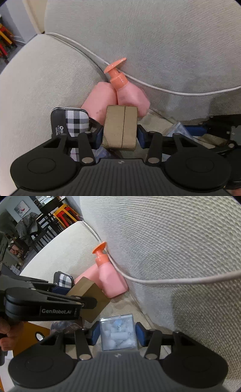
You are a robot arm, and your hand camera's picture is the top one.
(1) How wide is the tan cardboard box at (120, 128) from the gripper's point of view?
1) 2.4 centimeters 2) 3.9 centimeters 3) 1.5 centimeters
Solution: 2) 3.9 centimeters
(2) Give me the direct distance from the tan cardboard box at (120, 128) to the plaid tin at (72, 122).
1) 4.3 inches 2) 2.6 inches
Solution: 2) 2.6 inches
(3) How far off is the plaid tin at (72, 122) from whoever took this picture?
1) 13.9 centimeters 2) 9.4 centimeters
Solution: 1) 13.9 centimeters
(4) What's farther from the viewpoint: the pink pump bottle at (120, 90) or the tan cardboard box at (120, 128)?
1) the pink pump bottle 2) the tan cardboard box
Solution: 1) the pink pump bottle
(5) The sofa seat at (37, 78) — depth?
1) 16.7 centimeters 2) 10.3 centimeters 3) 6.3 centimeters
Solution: 1) 16.7 centimeters
